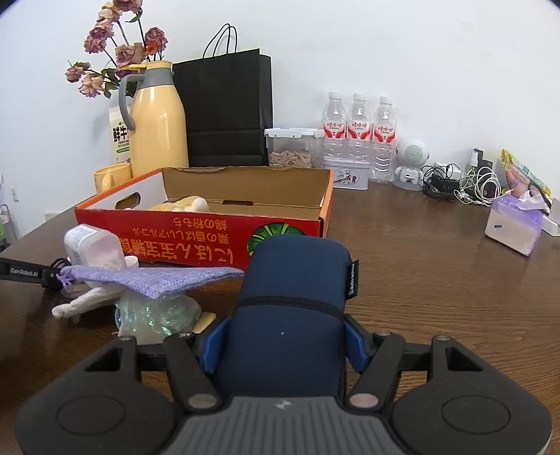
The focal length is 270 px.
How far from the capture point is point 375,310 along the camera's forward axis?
0.769 feet

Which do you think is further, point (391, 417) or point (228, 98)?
point (228, 98)

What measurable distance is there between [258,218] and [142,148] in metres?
0.440

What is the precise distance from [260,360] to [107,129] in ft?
3.420

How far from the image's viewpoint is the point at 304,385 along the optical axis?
9.2 cm

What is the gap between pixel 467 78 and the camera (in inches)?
21.40

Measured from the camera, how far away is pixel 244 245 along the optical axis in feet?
0.861

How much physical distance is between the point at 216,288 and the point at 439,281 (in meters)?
0.247

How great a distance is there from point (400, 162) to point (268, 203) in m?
0.391

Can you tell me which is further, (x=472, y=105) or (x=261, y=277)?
(x=472, y=105)

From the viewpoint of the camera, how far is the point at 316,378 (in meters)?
0.094

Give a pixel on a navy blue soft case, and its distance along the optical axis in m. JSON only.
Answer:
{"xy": [295, 284], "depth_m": 0.121}

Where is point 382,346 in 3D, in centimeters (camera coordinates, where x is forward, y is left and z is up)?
(8.0, -3.4, -3.9)

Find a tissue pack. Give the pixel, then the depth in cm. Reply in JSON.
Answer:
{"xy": [513, 225], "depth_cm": 33.6}

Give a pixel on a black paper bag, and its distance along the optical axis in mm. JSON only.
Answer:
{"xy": [225, 111], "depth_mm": 622}

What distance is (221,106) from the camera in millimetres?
619

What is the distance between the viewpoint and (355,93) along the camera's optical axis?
62.6 cm

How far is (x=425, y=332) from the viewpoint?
20.2 cm

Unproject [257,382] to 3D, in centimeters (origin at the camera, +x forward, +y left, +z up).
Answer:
(9.2, 0.9, -5.9)
